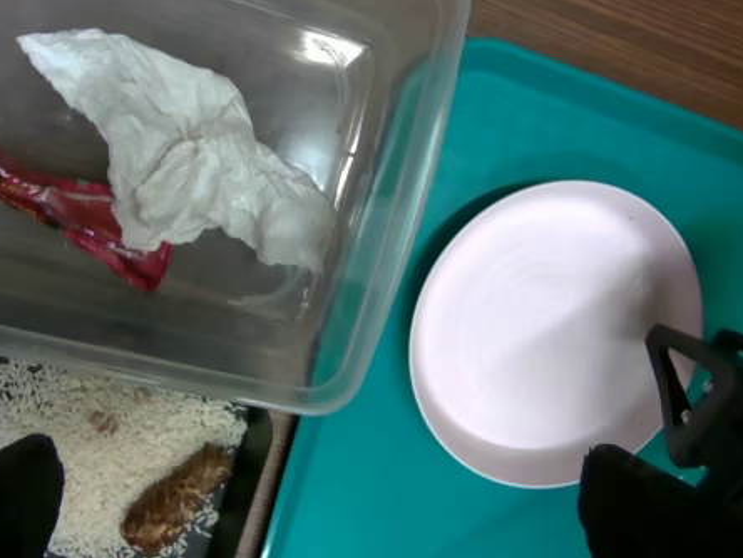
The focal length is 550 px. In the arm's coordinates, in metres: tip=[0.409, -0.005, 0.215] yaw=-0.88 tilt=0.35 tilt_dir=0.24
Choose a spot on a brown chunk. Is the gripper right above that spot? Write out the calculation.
Brown chunk: pixel (171, 500)
Spot straight below the gripper: (260, 278)
Gap right in the image ≈ -0.051 m
Gap up in the image ≈ -0.123 m
Image right, in the arm's axes = (cos(yaw), sin(yaw)) = (cos(-0.88), sin(-0.88)) = (0.637, -0.771)
Image up, in the arm's axes = (-sin(yaw), cos(yaw)) = (0.771, 0.637)
Move = gap right × image right + gap up × image up = -0.051 × (0.637, -0.771) + (-0.123) × (0.771, 0.637) = (-0.127, -0.039) m
New position = tip + move = (0.409, -0.005) + (-0.127, -0.039) = (0.282, -0.044) m
Distance to move = √((-0.127)² + (-0.039)²) = 0.133 m
Lined up (within 0.02 m)? 0.133 ≥ 0.02, so no
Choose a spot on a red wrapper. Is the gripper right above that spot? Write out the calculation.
Red wrapper: pixel (71, 203)
Spot straight below the gripper: (260, 278)
Gap right in the image ≈ -0.090 m
Gap up in the image ≈ 0.042 m
Image right, in the arm's axes = (cos(yaw), sin(yaw)) = (cos(-0.88), sin(-0.88)) = (0.637, -0.771)
Image up, in the arm's axes = (-sin(yaw), cos(yaw)) = (0.771, 0.637)
Move = gap right × image right + gap up × image up = -0.090 × (0.637, -0.771) + 0.042 × (0.771, 0.637) = (-0.025, 0.096) m
New position = tip + move = (0.409, -0.005) + (-0.025, 0.096) = (0.384, 0.091) m
Distance to move = √((-0.025)² + 0.096²) = 0.099 m
Lined up (within 0.02 m)? 0.099 ≥ 0.02, so no
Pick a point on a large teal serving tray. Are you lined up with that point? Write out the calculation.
Large teal serving tray: pixel (385, 508)
Spot straight below the gripper: (260, 278)
Gap right in the image ≈ 0.078 m
Gap up in the image ≈ -0.150 m
Image right, in the arm's axes = (cos(yaw), sin(yaw)) = (cos(-0.88), sin(-0.88)) = (0.637, -0.771)
Image up, in the arm's axes = (-sin(yaw), cos(yaw)) = (0.771, 0.637)
Move = gap right × image right + gap up × image up = 0.078 × (0.637, -0.771) + (-0.150) × (0.771, 0.637) = (-0.066, -0.156) m
New position = tip + move = (0.409, -0.005) + (-0.066, -0.156) = (0.343, -0.161) m
Distance to move = √((-0.066)² + (-0.156)²) = 0.169 m
Lined up (within 0.02 m)? 0.169 ≥ 0.02, so no
